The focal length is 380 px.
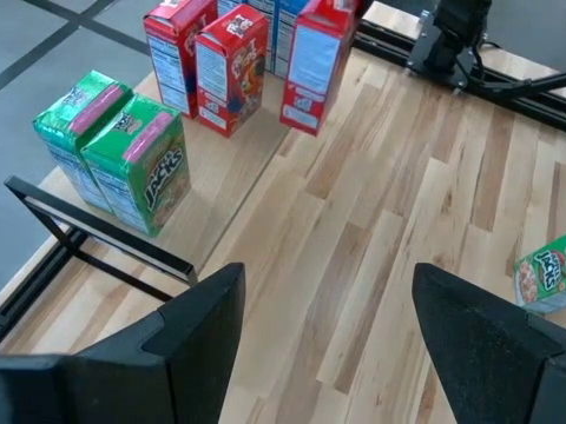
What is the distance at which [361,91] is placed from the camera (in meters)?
0.734

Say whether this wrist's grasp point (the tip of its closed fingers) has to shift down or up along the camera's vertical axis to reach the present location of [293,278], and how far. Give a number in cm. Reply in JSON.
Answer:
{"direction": "down", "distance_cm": 7.4}

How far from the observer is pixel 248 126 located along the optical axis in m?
0.472

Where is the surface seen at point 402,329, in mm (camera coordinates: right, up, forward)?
(164, -161, 514)

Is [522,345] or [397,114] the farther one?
[397,114]

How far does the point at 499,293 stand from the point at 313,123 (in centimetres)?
40.0

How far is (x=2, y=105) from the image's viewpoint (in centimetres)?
168.9

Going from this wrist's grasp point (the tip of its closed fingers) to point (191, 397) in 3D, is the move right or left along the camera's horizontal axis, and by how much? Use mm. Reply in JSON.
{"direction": "left", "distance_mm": 31}

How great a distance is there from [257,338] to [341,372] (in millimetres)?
115

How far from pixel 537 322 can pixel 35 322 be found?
1.818 feet

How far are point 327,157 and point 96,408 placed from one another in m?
0.624

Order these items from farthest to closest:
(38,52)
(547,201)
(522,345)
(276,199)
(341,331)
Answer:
1. (38,52)
2. (547,201)
3. (276,199)
4. (341,331)
5. (522,345)

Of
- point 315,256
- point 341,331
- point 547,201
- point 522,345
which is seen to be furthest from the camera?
point 547,201

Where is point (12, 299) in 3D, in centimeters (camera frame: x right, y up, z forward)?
(-33.0, -10.7, 47.5)

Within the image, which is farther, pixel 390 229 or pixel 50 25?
pixel 50 25

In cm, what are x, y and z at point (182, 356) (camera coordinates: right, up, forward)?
(-1.7, -2.4, 6.4)

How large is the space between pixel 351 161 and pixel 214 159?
0.931 ft

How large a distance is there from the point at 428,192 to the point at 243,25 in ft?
1.348

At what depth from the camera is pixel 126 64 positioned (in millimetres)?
1878

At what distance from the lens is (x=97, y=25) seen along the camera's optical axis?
1993 millimetres

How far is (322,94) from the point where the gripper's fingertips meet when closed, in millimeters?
272

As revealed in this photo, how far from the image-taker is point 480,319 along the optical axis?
72 millimetres

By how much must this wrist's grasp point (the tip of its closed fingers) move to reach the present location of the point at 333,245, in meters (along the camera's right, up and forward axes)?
(0.060, -0.030, 0.458)

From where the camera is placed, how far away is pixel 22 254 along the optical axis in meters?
1.381

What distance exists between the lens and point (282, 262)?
21.56 inches

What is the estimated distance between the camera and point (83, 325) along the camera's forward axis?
0.483 meters

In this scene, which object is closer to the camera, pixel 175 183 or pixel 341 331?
pixel 175 183
